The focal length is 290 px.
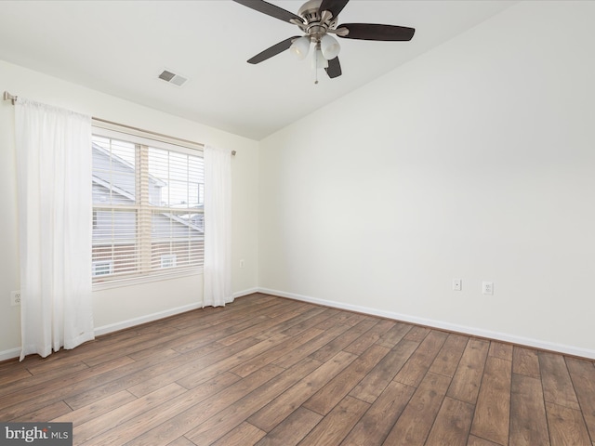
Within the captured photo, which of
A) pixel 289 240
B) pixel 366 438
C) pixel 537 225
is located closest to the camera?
pixel 366 438

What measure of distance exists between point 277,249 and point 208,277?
118 centimetres

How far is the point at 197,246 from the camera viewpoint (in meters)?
4.04

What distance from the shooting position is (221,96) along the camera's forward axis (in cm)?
349

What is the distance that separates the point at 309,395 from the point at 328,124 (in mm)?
3401

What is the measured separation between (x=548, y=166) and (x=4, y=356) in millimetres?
5135

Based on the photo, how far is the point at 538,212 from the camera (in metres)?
2.78

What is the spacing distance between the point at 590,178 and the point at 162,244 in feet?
14.7

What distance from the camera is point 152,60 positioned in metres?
2.73

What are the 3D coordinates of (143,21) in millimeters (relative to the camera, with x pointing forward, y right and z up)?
(2330, -1235, 1616)

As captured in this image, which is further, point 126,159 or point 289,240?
point 289,240

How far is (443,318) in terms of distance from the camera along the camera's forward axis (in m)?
3.25

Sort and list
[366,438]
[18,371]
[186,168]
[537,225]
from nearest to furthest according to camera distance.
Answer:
[366,438] < [18,371] < [537,225] < [186,168]

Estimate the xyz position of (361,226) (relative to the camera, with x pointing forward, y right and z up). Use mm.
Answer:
(3844, 843, -43)

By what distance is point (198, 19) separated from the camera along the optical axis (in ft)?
7.98

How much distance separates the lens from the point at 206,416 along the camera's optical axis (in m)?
1.79

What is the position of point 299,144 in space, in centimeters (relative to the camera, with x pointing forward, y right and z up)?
(448, 4, 121)

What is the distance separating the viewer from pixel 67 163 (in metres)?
2.72

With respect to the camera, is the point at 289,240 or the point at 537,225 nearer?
the point at 537,225

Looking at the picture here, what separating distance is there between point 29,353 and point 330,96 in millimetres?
4268

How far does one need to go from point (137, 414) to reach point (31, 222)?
1938 mm

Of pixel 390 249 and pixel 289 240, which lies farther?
pixel 289 240

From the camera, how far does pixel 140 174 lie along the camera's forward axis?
3.41 meters
